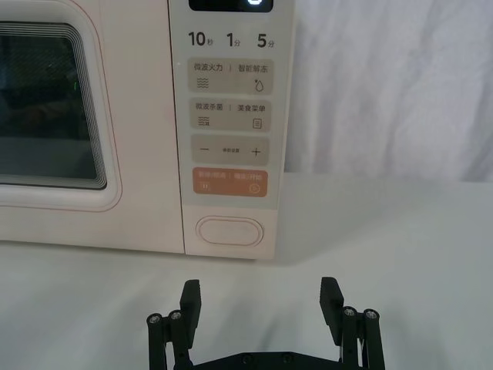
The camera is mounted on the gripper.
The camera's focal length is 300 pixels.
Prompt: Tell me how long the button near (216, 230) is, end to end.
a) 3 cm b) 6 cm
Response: b

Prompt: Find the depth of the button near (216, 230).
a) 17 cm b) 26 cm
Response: b

